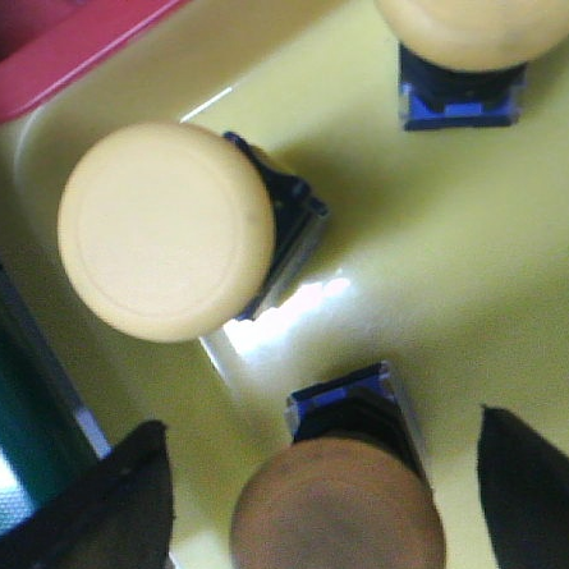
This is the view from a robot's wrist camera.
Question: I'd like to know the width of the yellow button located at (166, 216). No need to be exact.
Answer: ~4 cm.

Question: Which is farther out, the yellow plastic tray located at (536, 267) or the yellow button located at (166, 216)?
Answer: The yellow plastic tray.

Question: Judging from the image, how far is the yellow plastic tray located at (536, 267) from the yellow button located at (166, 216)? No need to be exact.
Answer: ~11 cm.

